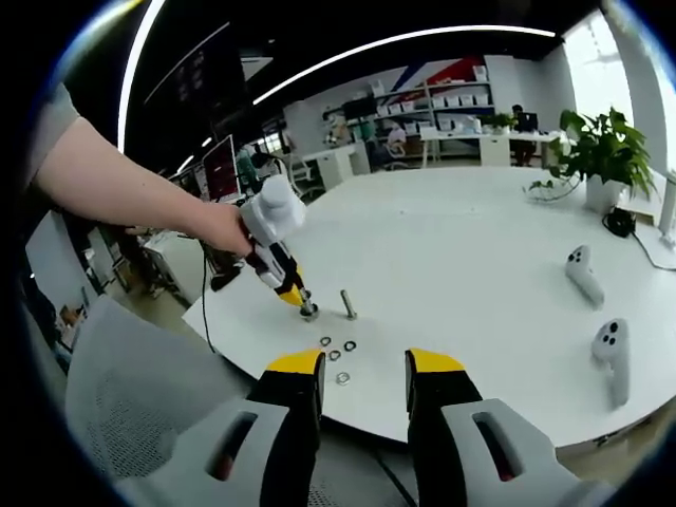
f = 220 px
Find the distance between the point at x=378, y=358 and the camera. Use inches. 11.4 in.
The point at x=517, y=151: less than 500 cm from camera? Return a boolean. True
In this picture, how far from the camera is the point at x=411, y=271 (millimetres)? 436 mm.
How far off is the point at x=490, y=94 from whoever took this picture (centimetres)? 342.9 cm.
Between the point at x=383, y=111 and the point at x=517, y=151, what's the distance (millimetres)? 3629 mm.
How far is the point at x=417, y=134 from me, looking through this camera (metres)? 4.833 m.
